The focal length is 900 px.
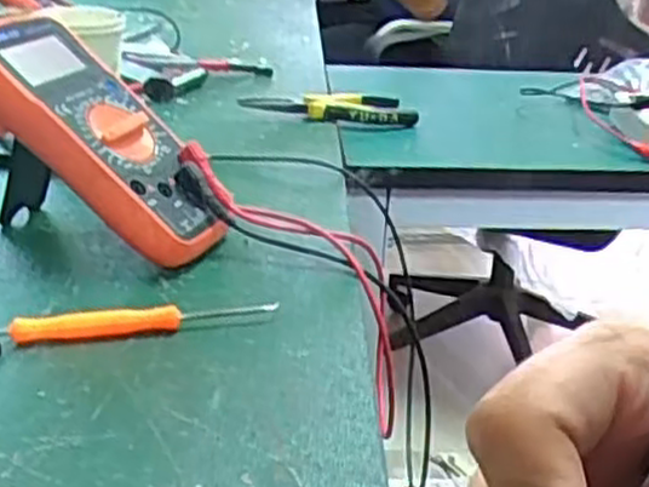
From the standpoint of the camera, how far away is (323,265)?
1.694 feet

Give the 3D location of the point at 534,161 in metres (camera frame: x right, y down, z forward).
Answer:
(0.171, -0.067, 0.728)

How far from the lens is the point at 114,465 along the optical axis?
0.352 m

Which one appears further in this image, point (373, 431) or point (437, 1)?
point (437, 1)

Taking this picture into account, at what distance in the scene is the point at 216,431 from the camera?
374 mm

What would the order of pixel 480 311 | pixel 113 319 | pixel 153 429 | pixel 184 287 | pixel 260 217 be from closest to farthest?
pixel 153 429 → pixel 113 319 → pixel 184 287 → pixel 260 217 → pixel 480 311

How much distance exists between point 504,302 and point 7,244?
55.90 inches

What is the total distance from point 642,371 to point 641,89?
79.0 centimetres

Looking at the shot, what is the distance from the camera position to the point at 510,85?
96.4cm

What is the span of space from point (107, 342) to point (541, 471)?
0.303m

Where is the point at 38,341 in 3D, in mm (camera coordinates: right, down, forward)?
(-135, 46, 432)

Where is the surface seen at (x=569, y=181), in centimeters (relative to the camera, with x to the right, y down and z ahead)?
(20.1, -5.1, 73.2)

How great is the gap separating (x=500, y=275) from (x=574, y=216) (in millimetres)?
1179

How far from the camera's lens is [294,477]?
0.347 m

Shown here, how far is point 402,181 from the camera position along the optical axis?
28.28 inches

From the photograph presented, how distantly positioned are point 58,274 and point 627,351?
15.01 inches

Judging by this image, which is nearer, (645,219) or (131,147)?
(131,147)

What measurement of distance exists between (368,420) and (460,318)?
1470mm

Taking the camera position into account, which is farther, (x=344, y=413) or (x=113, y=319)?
(x=113, y=319)

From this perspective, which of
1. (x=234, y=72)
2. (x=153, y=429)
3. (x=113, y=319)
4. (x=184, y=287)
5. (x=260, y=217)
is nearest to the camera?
(x=153, y=429)

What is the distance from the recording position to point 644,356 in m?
0.193

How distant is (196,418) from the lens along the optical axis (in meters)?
0.382

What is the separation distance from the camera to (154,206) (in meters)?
0.502
